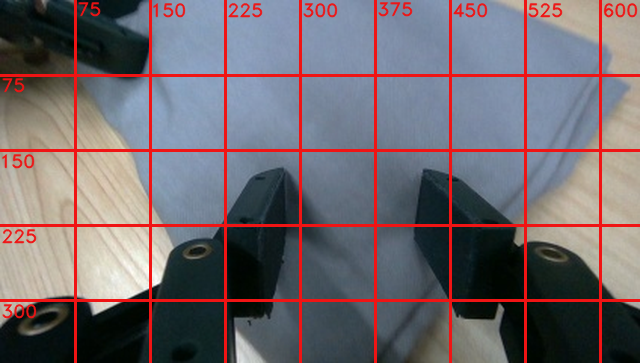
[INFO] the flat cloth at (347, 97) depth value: 15.5 cm
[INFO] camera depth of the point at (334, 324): 9.4 cm
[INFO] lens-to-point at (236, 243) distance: 7.1 cm
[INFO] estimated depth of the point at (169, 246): 12.5 cm
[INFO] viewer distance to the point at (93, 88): 17.6 cm
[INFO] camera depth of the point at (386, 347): 8.9 cm
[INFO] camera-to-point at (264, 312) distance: 7.6 cm
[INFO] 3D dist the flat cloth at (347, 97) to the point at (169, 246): 10.0 cm
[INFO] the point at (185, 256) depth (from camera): 6.6 cm
